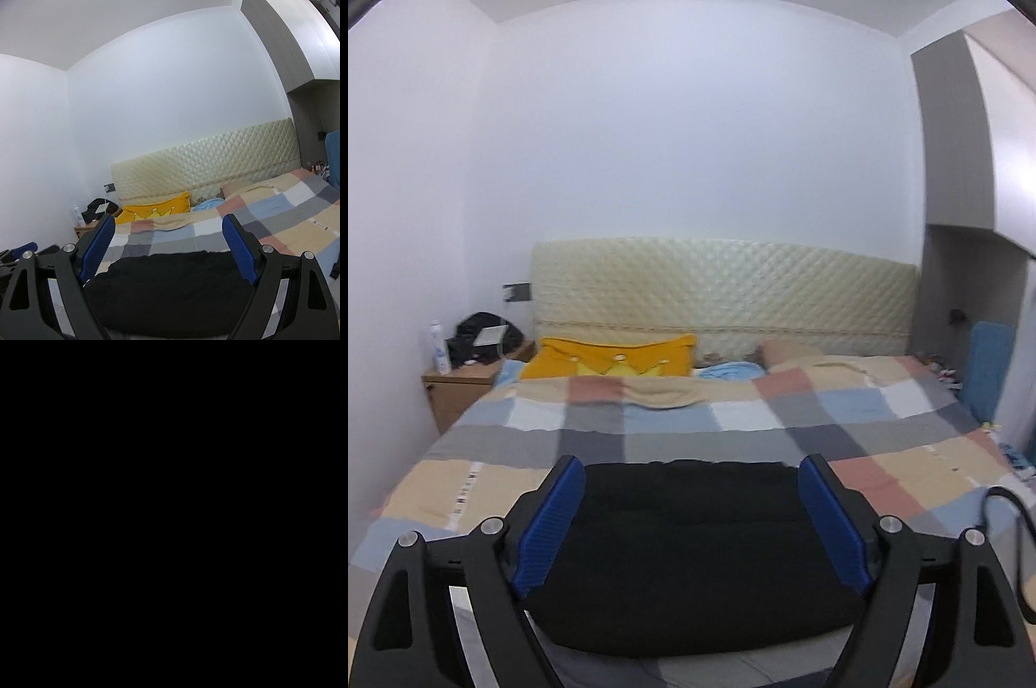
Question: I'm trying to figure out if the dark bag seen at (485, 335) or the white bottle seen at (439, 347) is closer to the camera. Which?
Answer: The white bottle

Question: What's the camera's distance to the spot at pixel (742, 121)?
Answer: 1.152 metres

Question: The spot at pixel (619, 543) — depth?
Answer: 0.365 metres

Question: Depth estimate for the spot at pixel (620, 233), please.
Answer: 1.294 metres

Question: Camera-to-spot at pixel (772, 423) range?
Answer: 0.887 metres

